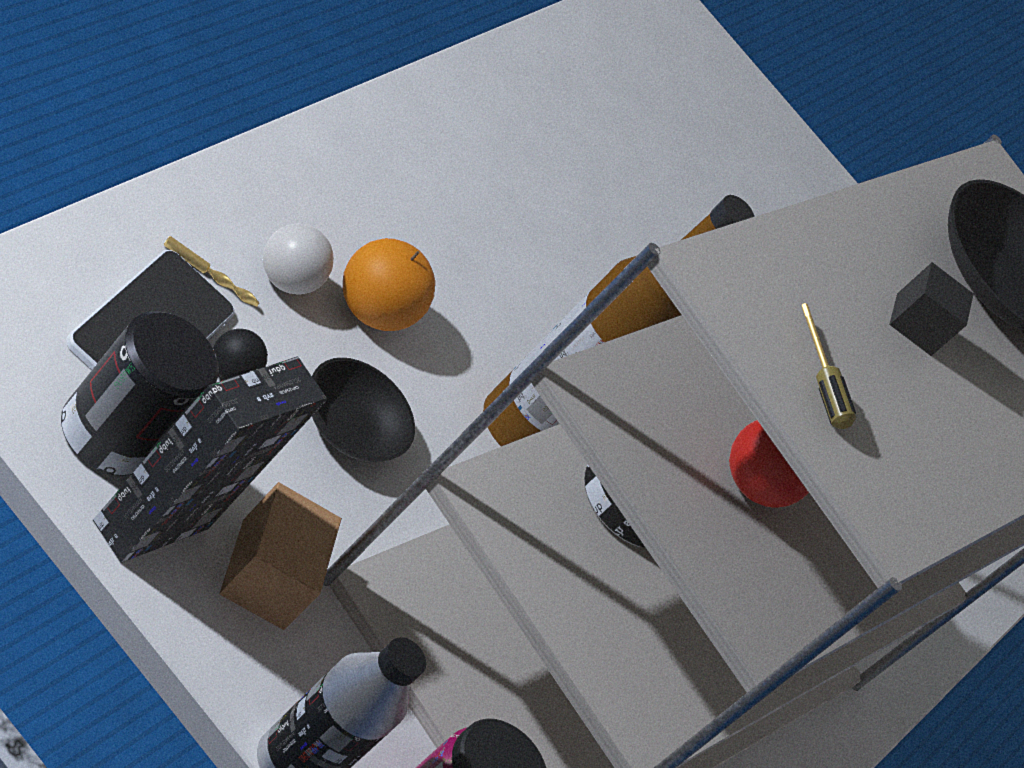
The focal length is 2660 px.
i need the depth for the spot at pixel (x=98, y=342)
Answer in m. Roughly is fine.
2.0

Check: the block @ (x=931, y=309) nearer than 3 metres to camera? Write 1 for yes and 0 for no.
1

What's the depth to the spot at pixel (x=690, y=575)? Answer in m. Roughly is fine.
1.8

